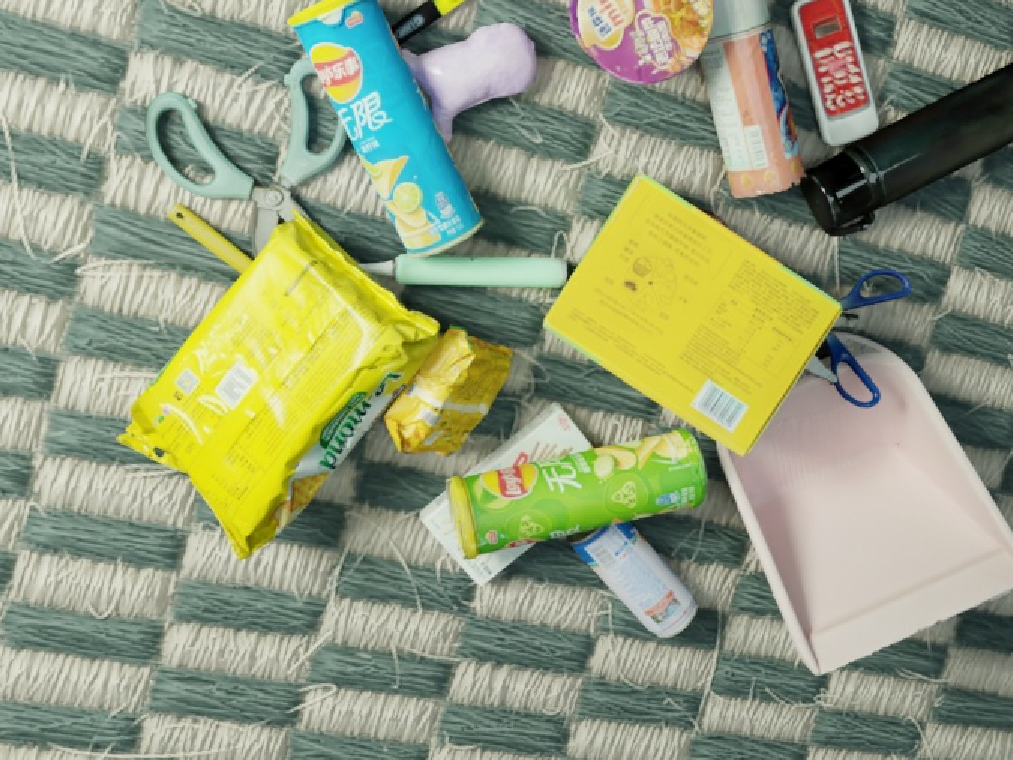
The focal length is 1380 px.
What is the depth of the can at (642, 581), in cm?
125.4
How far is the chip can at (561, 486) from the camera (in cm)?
118.5
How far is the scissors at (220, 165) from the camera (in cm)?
109.9
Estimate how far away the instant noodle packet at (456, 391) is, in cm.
113.8
